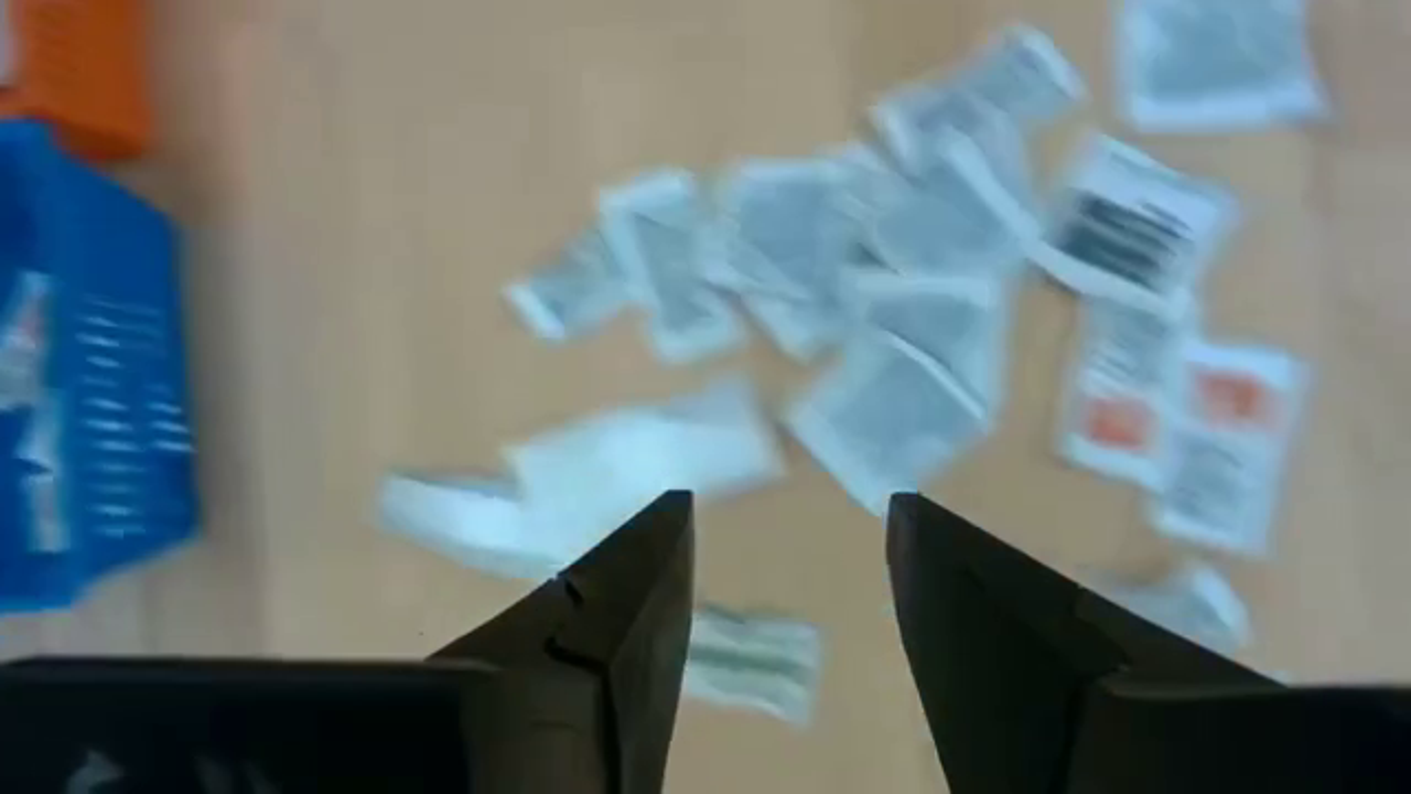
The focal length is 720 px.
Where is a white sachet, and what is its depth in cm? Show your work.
Pixel: (1218, 73)
Edge pixels: (1118, 66), (1315, 66)
Size in pixels = 1315 - 1118 = 197 px
Actual size ≈ 5.9 cm
Distance from the camera = focal length × actual size / size in pixels = 720 × 5.9 / 197 = 21.6 cm
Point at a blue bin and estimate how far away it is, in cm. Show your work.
Pixel: (84, 239)
Edge pixels: (99, 175), (99, 576)
Size in pixels = 576 - 175 = 401 px
Actual size ≈ 13.3 cm
Distance from the camera = focal length × actual size / size in pixels = 720 × 13.3 / 401 = 23.9 cm
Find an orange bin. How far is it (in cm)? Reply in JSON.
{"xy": [76, 89], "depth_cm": 24.1}
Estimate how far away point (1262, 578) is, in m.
0.220
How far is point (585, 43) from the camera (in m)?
0.257
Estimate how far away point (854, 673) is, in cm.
23.5
